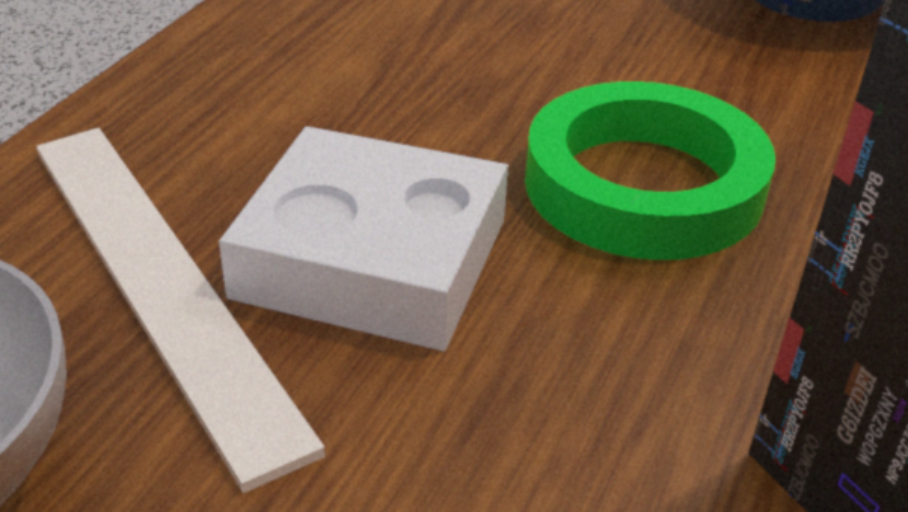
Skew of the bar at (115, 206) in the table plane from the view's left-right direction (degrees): 57 deg
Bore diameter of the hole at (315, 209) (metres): 0.035 m
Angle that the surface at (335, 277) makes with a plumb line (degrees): 0 deg
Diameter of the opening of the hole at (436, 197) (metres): 0.028 m
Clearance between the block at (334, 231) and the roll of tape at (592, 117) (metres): 0.017 m
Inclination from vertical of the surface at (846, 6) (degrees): 35 deg
